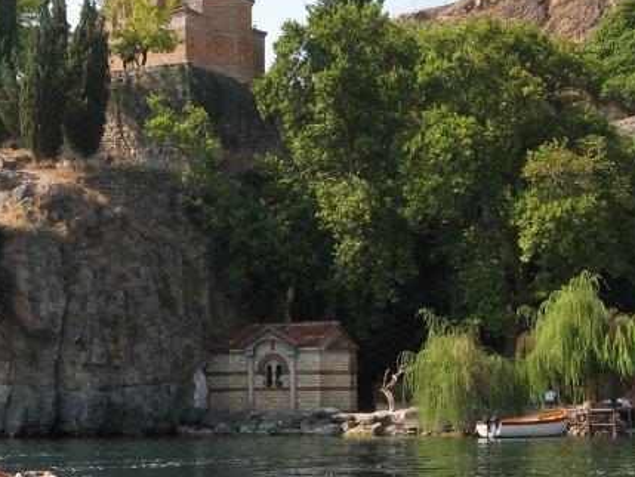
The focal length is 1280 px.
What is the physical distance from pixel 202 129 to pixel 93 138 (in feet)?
17.8

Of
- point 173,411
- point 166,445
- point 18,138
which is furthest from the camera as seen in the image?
point 18,138

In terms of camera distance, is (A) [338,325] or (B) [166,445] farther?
(A) [338,325]

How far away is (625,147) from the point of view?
183ft

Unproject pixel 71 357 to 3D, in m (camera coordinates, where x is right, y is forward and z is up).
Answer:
(-9.96, 51.24, -4.85)

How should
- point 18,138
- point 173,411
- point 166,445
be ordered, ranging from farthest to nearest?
point 18,138 > point 173,411 > point 166,445

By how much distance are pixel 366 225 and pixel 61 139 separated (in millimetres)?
15856

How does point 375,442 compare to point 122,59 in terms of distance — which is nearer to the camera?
point 375,442

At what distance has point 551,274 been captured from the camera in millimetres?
52453

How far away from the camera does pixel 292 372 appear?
179 feet

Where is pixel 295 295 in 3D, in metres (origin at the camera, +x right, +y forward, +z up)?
(-1.07, 59.78, -2.64)

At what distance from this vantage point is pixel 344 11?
58.1m

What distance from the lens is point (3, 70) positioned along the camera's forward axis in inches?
2329

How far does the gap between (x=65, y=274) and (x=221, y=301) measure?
28.1 feet

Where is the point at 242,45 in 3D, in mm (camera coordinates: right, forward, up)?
(-4362, 73619, 11158)

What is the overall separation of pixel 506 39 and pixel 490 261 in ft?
31.9

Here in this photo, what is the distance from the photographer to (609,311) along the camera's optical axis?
46474mm

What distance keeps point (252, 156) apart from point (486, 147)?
54.1ft

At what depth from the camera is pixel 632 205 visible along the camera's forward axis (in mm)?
51939

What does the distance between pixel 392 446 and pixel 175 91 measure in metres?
28.5

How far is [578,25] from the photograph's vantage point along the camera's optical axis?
78912 mm

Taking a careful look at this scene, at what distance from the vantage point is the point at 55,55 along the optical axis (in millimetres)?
58322
